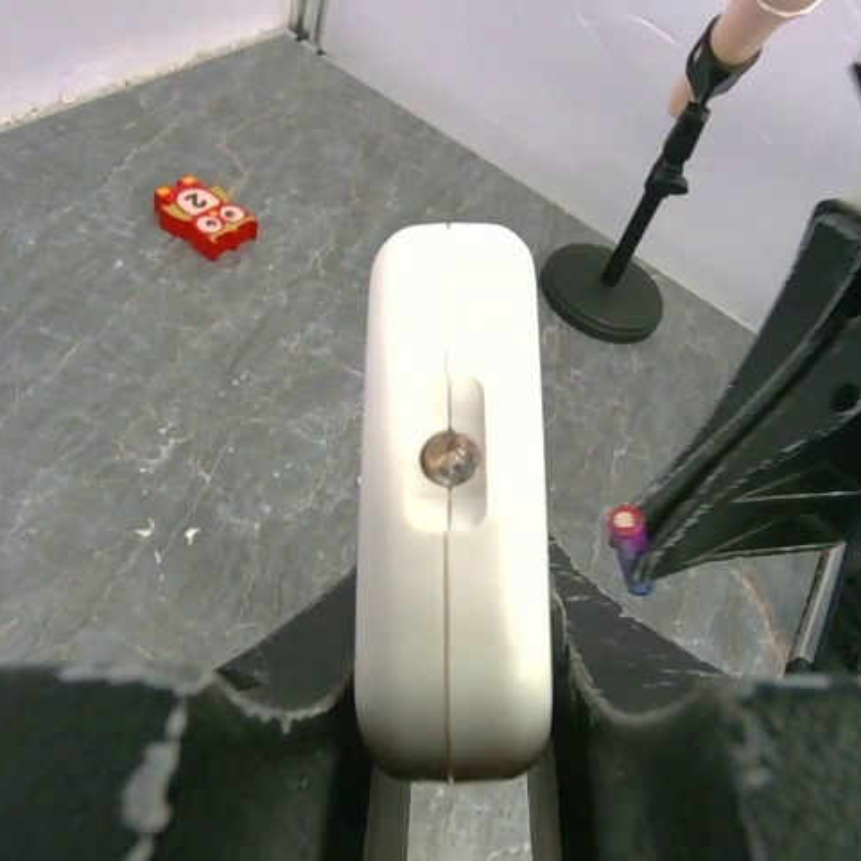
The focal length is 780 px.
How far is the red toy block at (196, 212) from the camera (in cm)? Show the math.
Physical size ≈ 7.5 cm
Edge pixels: (160, 188), (244, 243)
Size in the image = sqrt((244 - 160)^2 + (243 - 188)^2) = 100 px
Depth = focal length * physical size / size in the image = 780 * 7.5 / 100 = 58.5 cm
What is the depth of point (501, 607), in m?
0.069
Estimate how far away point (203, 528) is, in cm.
44.8
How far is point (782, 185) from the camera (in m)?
0.722
